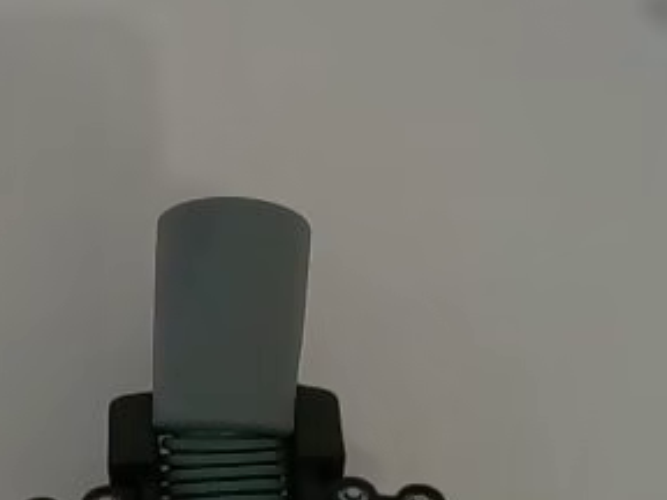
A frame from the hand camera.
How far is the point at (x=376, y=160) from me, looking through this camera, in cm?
21.6 centimeters.
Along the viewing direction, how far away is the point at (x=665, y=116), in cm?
23.9 centimeters.
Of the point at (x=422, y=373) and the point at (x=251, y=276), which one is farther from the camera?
The point at (x=422, y=373).
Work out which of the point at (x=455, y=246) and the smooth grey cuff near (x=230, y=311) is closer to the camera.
The smooth grey cuff near (x=230, y=311).
